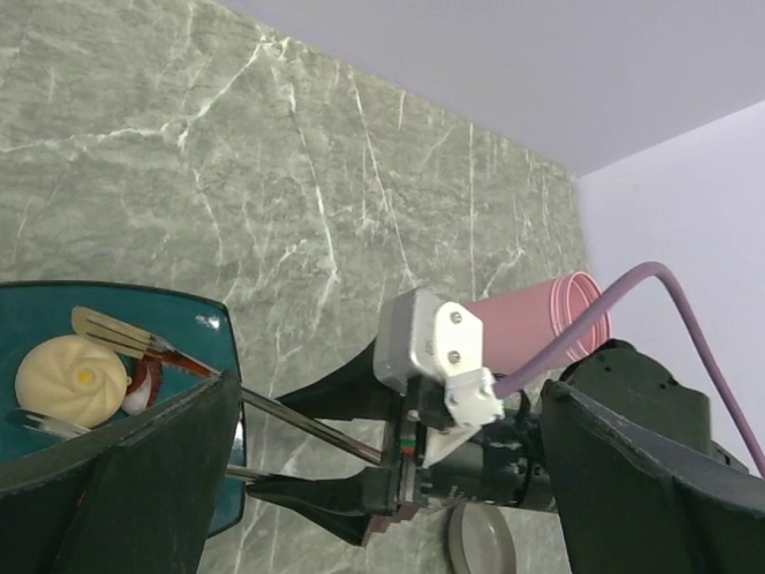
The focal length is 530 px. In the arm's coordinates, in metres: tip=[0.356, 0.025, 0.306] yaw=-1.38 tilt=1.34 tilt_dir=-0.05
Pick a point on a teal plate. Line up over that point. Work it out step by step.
Teal plate: at (23, 315)
Going straight down, the gripper lands at: (87, 460)
Gap right in the image ≈ -0.057 m
Gap up in the image ≈ 0.080 m
Image right, in the arm's axes = (cos(yaw), sin(yaw)) = (cos(-1.38), sin(-1.38)) = (0.190, -0.982)
Image up, in the arm's axes = (-sin(yaw), cos(yaw)) = (0.982, 0.190)
Move = gap right × image right + gap up × image up = -0.057 × (0.190, -0.982) + 0.080 × (0.982, 0.190) = (0.068, 0.071) m
New position = tip + move = (0.356, 0.025) + (0.068, 0.071) = (0.424, 0.096) m
Length of the move = √(0.068² + 0.071²) = 0.098 m
Lined up before the move (within 0.02 m)? 0.098 ≥ 0.02, so no
